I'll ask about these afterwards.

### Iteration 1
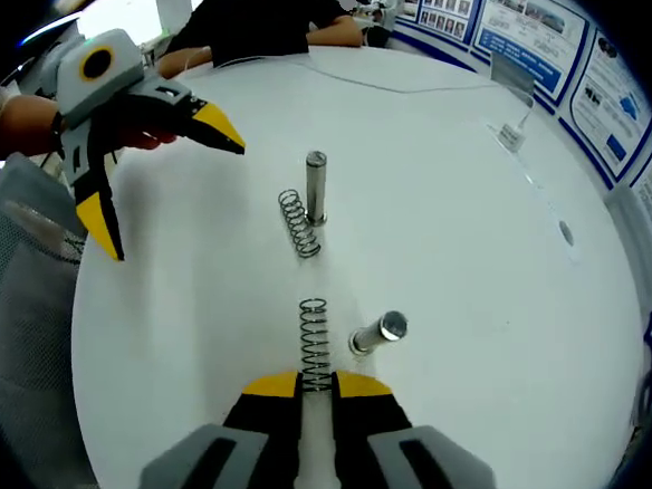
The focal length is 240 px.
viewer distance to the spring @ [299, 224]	0.166 metres
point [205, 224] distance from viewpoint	0.166 metres
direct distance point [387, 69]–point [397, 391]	0.537 metres

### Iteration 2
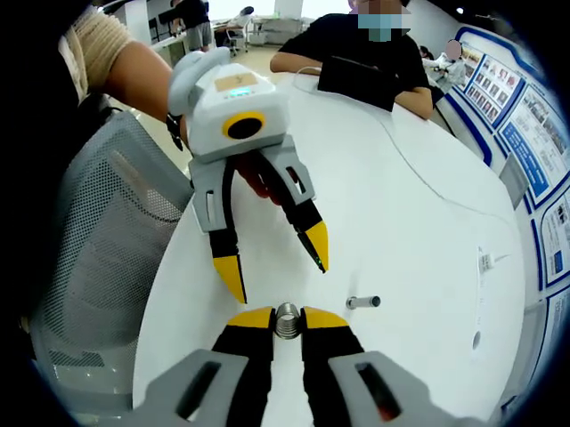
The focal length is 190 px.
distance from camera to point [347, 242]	0.238 metres

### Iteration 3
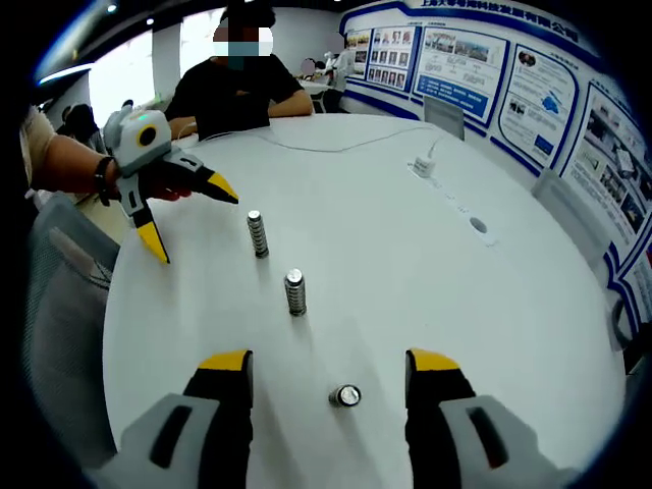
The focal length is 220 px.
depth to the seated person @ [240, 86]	0.506 metres
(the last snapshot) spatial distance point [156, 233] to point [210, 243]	0.081 metres
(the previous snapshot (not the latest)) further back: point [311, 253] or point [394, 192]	point [394, 192]
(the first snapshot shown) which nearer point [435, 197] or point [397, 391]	point [397, 391]
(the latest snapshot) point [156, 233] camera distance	0.163 metres
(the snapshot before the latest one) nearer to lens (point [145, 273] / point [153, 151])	point [153, 151]
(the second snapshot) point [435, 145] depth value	0.388 metres
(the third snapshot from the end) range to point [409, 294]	0.147 metres
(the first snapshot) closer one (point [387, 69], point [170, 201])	point [170, 201]
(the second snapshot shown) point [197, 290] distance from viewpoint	0.193 metres
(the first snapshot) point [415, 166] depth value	0.214 metres
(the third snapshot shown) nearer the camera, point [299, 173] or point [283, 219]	point [283, 219]
